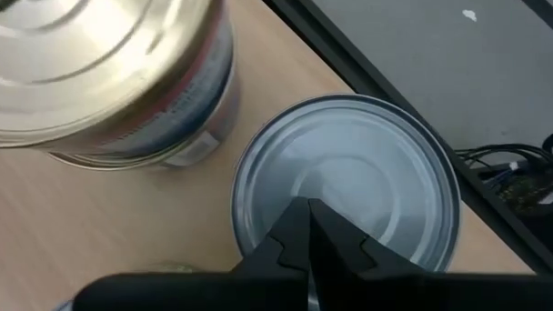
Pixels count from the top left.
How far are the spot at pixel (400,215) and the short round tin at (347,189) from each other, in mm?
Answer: Approximately 20 millimetres.
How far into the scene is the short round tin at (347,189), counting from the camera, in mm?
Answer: Approximately 102 millimetres.
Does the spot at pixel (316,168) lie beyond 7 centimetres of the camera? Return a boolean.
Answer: True
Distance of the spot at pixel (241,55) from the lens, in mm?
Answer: Approximately 149 millimetres.
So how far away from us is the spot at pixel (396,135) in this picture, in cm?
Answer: Approximately 10.3 centimetres.
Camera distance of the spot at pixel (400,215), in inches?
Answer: Approximately 3.9 inches.
